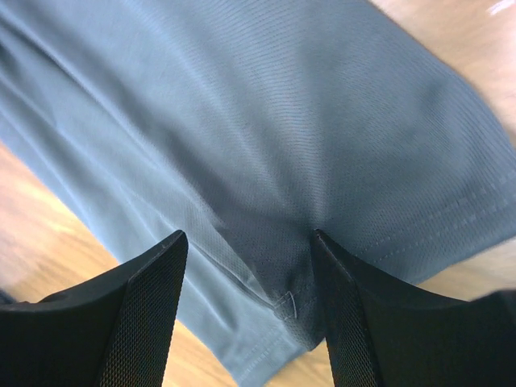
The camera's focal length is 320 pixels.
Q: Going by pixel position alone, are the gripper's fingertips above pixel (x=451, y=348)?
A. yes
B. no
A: A.
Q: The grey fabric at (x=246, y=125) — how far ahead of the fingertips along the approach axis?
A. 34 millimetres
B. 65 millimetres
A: A.
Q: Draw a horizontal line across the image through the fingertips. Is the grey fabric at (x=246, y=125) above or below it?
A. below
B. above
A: B.
